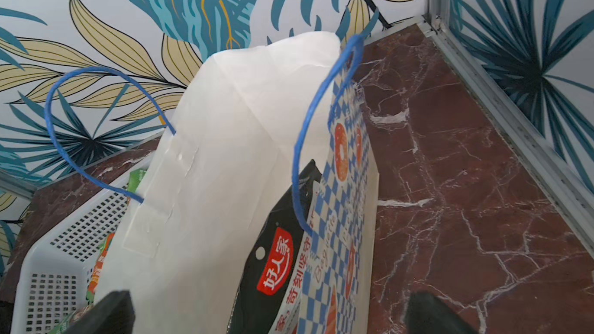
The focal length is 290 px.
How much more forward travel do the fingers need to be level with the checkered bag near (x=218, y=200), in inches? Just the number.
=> 9.8
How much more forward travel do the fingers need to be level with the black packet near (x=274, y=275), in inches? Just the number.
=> 4.0
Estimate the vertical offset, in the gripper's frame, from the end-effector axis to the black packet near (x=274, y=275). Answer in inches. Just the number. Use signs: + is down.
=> 4.2
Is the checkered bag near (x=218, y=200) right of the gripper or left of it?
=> left
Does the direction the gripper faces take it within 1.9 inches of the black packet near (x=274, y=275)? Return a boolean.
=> false
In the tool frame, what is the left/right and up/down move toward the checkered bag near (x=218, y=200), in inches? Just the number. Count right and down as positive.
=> (-2.6, 5.9)
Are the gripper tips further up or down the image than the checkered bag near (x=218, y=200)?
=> down
